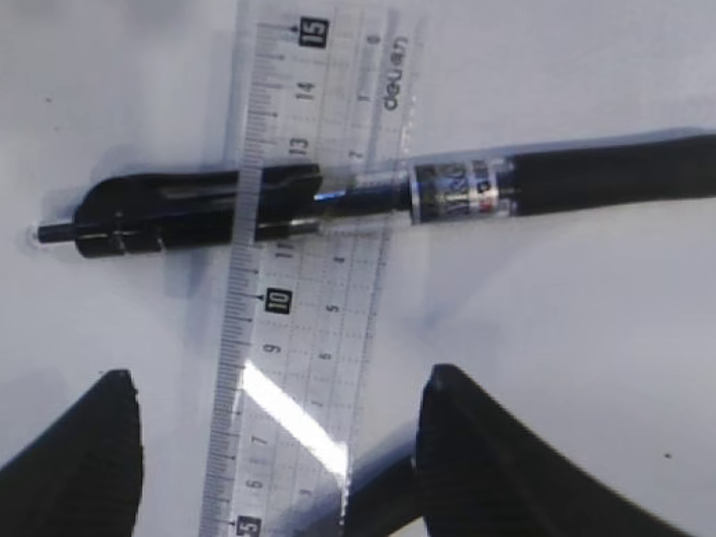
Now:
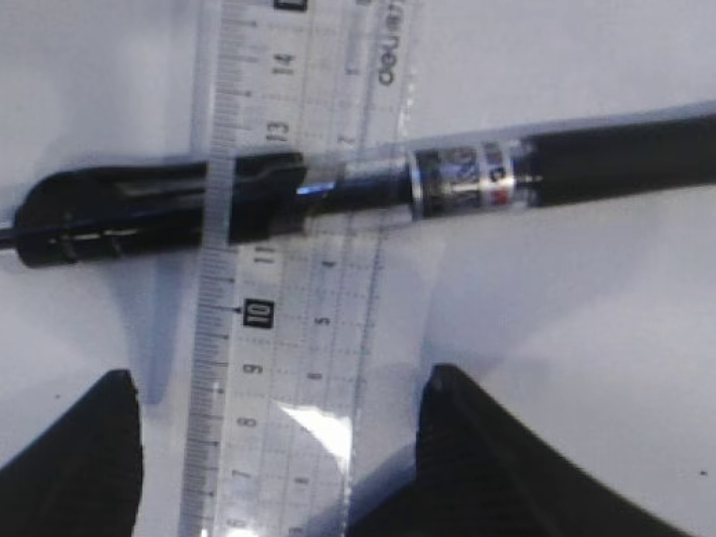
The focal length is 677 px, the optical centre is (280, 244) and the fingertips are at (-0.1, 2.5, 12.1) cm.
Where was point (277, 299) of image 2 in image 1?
[294, 289]
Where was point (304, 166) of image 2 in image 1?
[320, 176]
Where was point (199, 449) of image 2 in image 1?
[224, 417]
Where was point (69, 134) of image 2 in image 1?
[121, 145]
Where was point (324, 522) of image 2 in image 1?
[330, 487]
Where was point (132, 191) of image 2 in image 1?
[173, 195]
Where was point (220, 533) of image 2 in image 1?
[240, 493]
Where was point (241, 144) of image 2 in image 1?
[267, 156]
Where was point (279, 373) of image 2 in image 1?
[294, 353]
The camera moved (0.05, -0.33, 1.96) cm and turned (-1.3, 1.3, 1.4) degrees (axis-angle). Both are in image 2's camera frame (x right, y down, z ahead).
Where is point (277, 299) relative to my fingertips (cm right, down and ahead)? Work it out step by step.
Match in image 1: (294, 289)
Lens distortion: small
With the camera's turn undone = (294, 289) rotated by (1.3, -1.3, -1.4) degrees = (280, 273)
Disparity in y = 273 - 299 = -26 px
Pixels from centre = 273 - 244 = 29 px
Depth = (focal length × move down - pixels from centre × move ahead) / disparity = (677 × (-0.33) - 29 × 1.96) / (-26) = (-223.41 - 56.84) / (-26) = -280.25 / (-26) = 10.8 cm
Right of the camera = (x - centre x) × depth / focal length = (277 - 280) × 10.8 / 677 = 0.0 cm
Down from the camera = (y - centre y) × depth / focal length = (299 - 244) × 10.8 / 677 = 0.9 cm
From the fingertips = (right, down, depth) - fingertips = (0.0, 0.9, 10.8) - (-0.1, 2.5, 12.1) = (0.1, -1.6, -1.3) cm
Between the fingers? no
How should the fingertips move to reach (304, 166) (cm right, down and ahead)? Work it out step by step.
Match in image 1: (320, 176)
Lens distortion: small
With the camera's turn undone = (320, 176) rotated by (1.3, -1.3, -1.4) degrees = (303, 160)
Disparity in y = 160 - 166 = -6 px, too small to triangulate
Depth by eye ≈ 10.8 cm
Right of the camera = (x - centre x) × depth / focal length = (304 - 280) × 10.8 / 677 = 0.4 cm
Down from the camera = (y - centre y) × depth / focal length = (166 - 244) × 10.8 / 677 = -1.2 cm
From the fingertips = (right, down, depth) - fingertips = (0.4, -1.2, 10.8) - (-0.1, 2.5, 12.1) = (0.5, -3.7, -1.3) cm
Between the fingers? no
